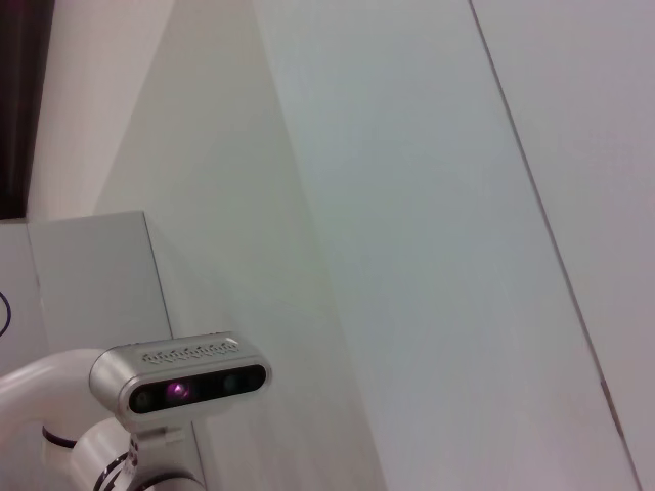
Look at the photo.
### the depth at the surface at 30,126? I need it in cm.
431.4 centimeters.

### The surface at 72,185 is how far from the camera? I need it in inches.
127.5 inches.

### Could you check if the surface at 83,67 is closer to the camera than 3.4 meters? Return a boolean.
True

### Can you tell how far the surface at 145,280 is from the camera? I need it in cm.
212.2 centimeters.

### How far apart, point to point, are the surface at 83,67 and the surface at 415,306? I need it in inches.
95.7 inches.

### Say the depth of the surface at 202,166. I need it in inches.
65.9 inches.

